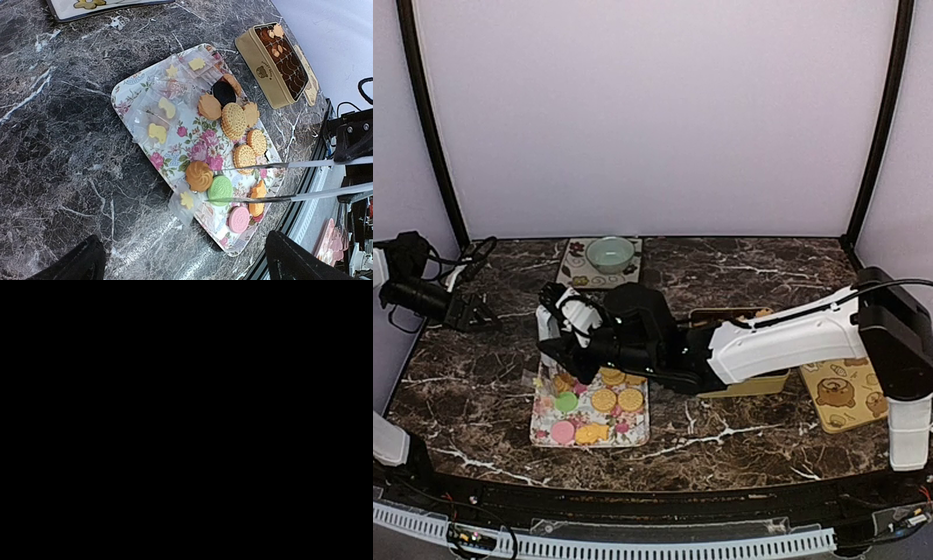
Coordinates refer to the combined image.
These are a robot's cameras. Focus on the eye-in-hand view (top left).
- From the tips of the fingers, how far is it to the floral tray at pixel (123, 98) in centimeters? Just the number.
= 18.1
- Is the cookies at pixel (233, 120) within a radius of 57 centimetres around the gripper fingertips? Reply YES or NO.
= YES
